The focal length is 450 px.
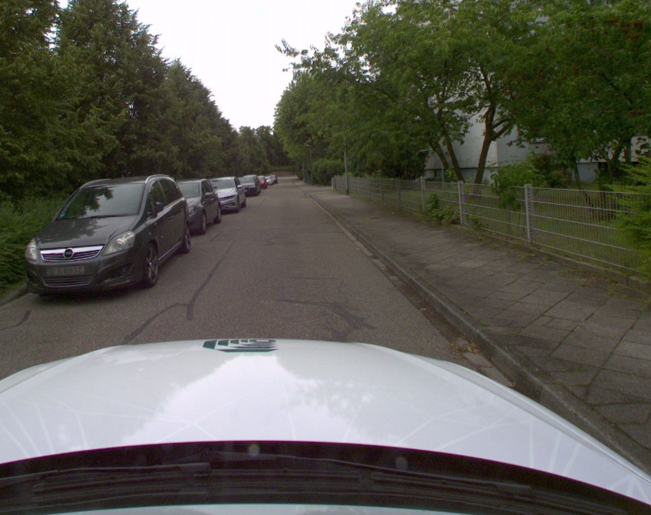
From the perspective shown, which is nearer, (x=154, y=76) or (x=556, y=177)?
(x=154, y=76)

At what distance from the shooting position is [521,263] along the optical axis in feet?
22.4

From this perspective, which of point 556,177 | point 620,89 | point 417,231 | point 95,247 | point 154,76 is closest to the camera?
point 95,247

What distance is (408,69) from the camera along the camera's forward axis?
36.0 ft

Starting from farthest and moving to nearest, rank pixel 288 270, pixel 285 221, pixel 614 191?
pixel 285 221, pixel 288 270, pixel 614 191

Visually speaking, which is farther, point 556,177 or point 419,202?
point 556,177

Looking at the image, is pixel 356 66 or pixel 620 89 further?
pixel 356 66

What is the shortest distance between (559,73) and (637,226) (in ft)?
16.1

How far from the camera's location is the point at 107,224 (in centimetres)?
568

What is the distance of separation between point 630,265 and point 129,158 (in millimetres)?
16686

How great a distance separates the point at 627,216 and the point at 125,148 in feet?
54.6

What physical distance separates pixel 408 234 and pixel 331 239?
160 centimetres

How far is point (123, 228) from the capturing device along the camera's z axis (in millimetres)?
5588

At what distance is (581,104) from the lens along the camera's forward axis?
836 cm

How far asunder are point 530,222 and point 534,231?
0.14 metres

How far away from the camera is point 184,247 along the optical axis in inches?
340

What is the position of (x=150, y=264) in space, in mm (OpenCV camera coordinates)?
(-2513, 127, 6136)

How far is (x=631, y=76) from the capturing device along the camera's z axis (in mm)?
7860

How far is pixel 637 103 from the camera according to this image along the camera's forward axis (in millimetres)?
8021

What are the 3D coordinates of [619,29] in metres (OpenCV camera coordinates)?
(4.70, -3.71, 7.84)

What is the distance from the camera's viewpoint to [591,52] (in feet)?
30.1

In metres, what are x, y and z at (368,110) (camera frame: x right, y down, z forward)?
(1.24, -4.40, 13.55)

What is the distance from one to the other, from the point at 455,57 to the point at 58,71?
9.46 meters
